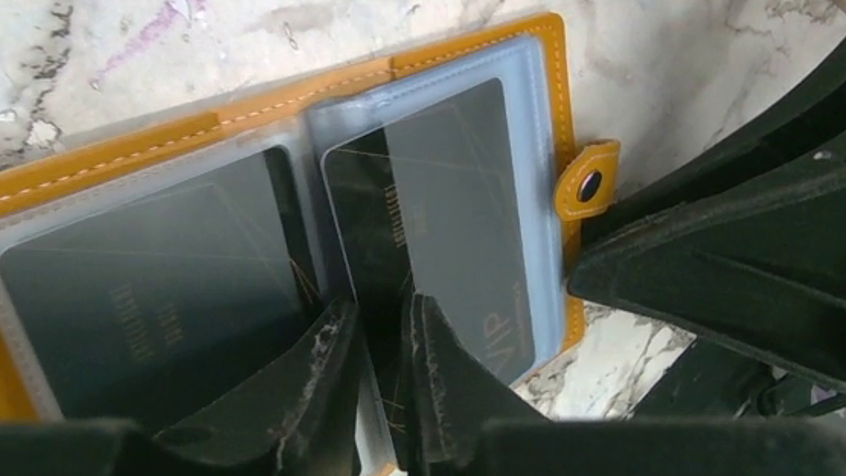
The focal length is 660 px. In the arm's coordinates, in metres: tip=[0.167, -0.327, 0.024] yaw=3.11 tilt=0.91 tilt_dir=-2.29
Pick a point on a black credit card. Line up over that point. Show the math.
Black credit card: pixel (162, 290)
Spot straight below the gripper: (372, 303)
Gap right in the image ≈ -0.047 m
Gap up in the image ≈ 0.013 m
Image right, in the arm's axes = (cos(yaw), sin(yaw)) = (cos(3.11), sin(3.11)) = (-1.000, 0.032)
Image up, in the arm's axes = (-sin(yaw), cos(yaw)) = (-0.032, -1.000)
Move = gap right × image right + gap up × image up = -0.047 × (-1.000, 0.032) + 0.013 × (-0.032, -1.000) = (0.047, -0.015) m
Target = tip + move = (0.167, -0.327) + (0.047, -0.015) = (0.214, -0.342) m
Length of the move = √(0.047² + (-0.015)²) = 0.049 m
Lined up before the move (within 0.02 m)? 0.049 ≥ 0.02, so no
